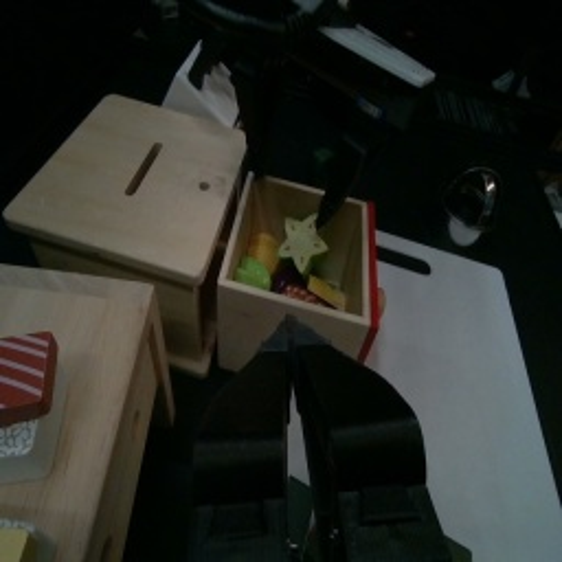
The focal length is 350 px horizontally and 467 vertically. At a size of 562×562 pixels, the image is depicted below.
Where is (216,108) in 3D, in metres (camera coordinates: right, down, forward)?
(-0.066, -0.131, 0.341)

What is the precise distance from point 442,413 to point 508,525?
8.1cm

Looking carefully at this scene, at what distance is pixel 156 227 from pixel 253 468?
0.717 feet

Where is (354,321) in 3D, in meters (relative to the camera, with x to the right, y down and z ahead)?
(0.054, 0.021, 0.259)

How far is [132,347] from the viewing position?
0.189 metres

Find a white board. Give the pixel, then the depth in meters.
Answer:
(473, 330), 0.389 meters

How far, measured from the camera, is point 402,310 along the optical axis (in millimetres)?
389

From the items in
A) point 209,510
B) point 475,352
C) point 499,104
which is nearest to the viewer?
point 209,510

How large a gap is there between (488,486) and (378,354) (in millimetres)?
127

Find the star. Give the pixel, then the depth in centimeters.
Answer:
(304,229), 34.1 centimeters

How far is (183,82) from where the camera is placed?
1.103 ft

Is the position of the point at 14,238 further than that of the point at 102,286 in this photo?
Yes

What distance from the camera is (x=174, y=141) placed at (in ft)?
1.034

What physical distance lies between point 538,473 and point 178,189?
0.373 m

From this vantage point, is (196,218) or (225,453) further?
(196,218)

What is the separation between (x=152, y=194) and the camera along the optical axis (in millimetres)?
278

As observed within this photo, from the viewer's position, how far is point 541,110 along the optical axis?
0.679m

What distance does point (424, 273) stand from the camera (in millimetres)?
424

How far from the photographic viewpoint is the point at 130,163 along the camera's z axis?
0.293 m
